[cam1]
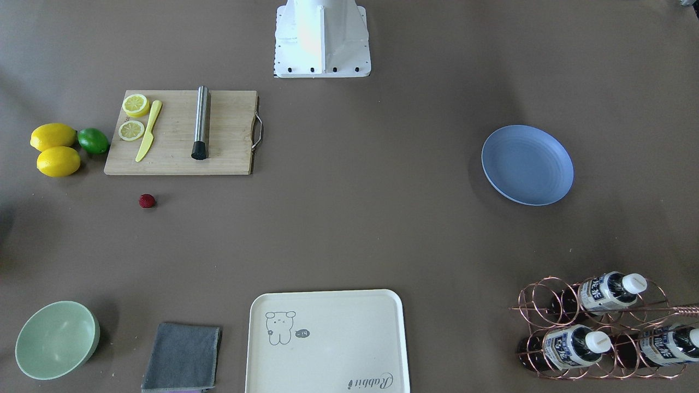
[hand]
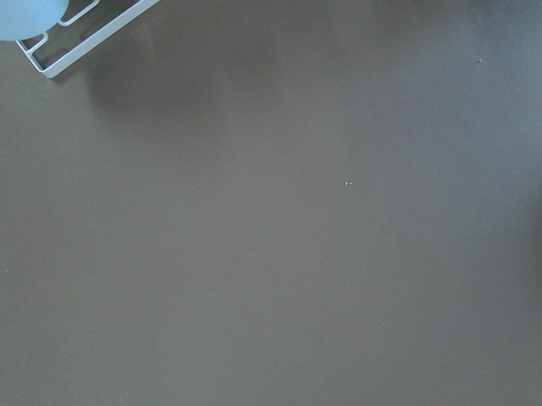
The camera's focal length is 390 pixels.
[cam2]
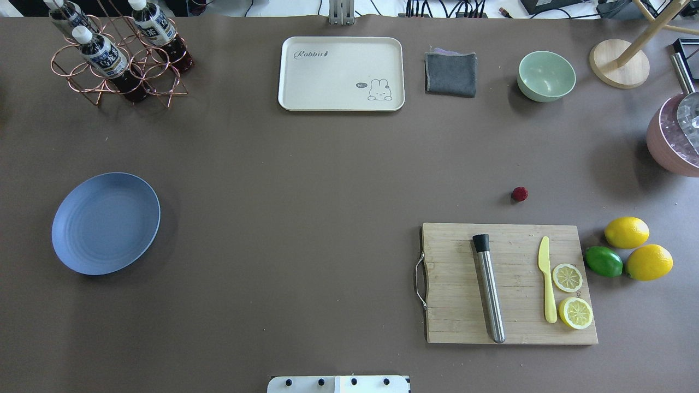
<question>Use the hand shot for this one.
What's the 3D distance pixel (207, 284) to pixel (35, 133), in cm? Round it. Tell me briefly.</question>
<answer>Roughly 21 cm.</answer>
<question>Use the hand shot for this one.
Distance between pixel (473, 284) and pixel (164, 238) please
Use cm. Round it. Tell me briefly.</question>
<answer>Around 28 cm.</answer>
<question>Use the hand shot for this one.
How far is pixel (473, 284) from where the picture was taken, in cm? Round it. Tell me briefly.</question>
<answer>Somewhere near 36 cm.</answer>
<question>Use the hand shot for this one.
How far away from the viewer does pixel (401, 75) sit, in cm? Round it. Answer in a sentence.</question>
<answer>I'd estimate 37 cm.</answer>
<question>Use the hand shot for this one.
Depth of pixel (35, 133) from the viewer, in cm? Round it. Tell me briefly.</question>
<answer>Estimated at 37 cm.</answer>
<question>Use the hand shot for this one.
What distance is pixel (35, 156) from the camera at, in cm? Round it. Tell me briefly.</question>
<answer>Depth: 36 cm.</answer>
